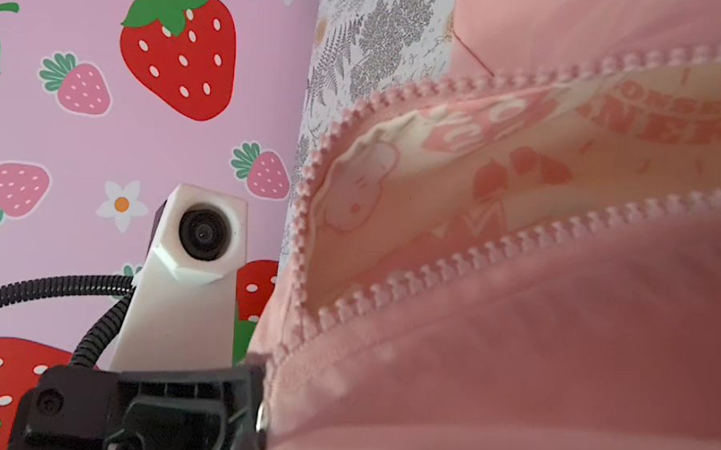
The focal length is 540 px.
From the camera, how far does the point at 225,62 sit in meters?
0.74

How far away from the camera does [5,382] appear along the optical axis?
59.1cm

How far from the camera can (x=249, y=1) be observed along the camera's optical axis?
0.76 metres

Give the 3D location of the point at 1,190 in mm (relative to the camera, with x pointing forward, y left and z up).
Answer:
(595, 439, 39)

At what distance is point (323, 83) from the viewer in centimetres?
66.4

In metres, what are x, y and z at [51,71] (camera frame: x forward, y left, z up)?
(0.626, 0.402, 0.186)

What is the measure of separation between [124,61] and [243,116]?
0.590 ft

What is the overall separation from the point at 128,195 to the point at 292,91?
0.28 meters

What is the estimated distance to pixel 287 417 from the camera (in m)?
0.09

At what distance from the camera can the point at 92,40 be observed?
0.65m

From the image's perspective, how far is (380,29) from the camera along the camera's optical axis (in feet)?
1.78

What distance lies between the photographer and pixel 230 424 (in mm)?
112

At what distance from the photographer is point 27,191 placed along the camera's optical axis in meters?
0.61

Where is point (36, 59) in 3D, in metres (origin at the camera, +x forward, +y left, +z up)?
(0.617, 0.419, 0.199)
